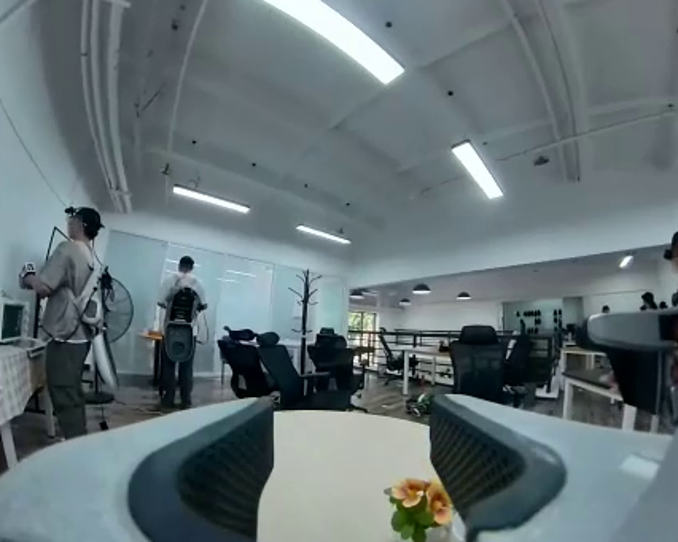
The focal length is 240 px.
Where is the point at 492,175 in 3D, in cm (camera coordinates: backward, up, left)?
(-232.9, 111.2, -171.4)

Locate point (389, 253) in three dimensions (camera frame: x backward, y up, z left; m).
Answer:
(-5.522, 0.418, -1.167)

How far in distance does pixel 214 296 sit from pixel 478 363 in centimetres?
443.3

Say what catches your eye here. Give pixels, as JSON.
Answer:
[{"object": "flowers", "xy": [417, 507]}]

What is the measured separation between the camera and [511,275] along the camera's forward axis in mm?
4491

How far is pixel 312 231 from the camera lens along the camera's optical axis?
446.8 cm

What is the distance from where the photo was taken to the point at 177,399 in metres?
2.565

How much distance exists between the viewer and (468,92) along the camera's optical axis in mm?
2176

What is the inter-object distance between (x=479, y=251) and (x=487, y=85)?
2728 mm

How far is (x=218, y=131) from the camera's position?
3138 mm

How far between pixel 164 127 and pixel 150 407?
3737mm

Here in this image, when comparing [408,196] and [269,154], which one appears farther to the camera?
[408,196]

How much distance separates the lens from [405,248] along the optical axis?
5201 millimetres

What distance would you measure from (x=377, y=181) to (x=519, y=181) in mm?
2536

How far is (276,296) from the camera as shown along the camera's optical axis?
5130 millimetres

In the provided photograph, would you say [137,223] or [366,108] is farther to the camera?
[137,223]

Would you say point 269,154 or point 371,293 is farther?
point 371,293

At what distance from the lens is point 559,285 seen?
13.265ft
